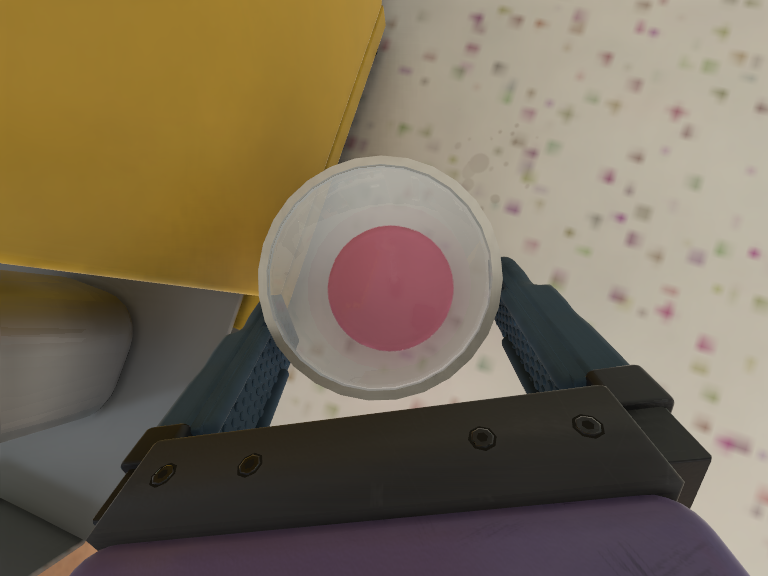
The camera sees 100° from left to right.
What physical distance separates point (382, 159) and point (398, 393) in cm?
9.1

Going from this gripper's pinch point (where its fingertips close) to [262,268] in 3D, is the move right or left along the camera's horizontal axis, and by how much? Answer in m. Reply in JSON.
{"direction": "left", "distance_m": 0.050}

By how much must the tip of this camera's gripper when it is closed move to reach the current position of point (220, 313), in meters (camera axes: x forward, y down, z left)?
(0.072, 0.011, 0.115)

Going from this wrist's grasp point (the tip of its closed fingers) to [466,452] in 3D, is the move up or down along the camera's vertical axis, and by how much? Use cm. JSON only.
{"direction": "down", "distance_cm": 2.1}

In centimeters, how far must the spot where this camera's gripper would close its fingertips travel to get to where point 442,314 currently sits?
3.8

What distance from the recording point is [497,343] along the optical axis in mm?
237

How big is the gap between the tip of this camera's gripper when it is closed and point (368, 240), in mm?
46

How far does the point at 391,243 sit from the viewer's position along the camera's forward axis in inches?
7.15

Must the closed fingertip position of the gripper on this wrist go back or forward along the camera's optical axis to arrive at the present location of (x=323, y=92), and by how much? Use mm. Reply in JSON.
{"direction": "forward", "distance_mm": 41}

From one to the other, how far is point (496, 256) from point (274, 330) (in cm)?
9.0

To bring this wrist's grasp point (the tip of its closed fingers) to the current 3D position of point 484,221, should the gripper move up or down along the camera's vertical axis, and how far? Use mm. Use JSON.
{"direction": "up", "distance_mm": 32}

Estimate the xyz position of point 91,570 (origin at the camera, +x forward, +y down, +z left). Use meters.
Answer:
(0.049, 0.043, 0.044)

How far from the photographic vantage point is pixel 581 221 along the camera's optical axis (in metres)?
0.237

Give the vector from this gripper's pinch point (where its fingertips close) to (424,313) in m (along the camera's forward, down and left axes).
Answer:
(0.023, 0.007, -0.021)

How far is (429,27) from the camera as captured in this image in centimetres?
26.4

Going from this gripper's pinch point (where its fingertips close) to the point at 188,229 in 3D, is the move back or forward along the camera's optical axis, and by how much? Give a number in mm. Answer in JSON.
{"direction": "back", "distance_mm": 26}

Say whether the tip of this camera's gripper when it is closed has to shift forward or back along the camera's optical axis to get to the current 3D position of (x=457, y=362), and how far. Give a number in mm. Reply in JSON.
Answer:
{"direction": "back", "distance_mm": 35}

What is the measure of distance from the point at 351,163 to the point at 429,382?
9.0cm

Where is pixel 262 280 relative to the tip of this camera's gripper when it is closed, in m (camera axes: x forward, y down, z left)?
(-0.024, -0.010, 0.050)

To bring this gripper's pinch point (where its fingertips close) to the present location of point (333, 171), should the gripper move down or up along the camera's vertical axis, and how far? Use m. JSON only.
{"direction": "up", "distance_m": 0.054}
